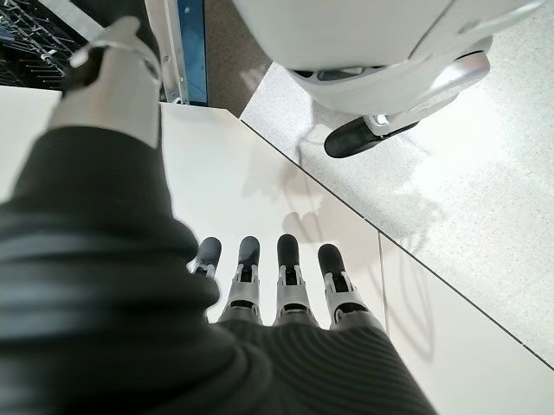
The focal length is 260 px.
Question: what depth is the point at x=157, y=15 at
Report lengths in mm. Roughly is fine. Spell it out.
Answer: three hundred thirty millimetres

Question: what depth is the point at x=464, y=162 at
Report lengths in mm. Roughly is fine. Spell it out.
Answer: five hundred eighteen millimetres

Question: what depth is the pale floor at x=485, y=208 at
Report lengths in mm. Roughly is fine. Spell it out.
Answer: five hundred nineteen millimetres

